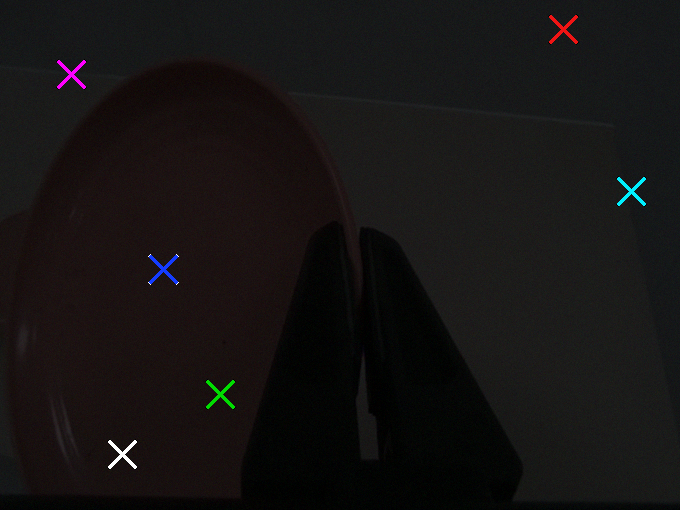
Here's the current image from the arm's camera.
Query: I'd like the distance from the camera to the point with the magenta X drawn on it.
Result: Depth: 31.8 in.
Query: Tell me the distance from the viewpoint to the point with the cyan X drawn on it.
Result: Its depth is about 27.2 in.
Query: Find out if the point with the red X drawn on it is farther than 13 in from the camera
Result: Yes.
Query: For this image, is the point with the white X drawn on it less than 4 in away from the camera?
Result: No.
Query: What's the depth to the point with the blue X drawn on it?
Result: The camera is 6.8 in from the point with the blue X drawn on it.
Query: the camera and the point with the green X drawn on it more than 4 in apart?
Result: Yes.
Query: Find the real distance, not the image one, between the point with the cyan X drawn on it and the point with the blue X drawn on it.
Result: It comes to 28.3 in.
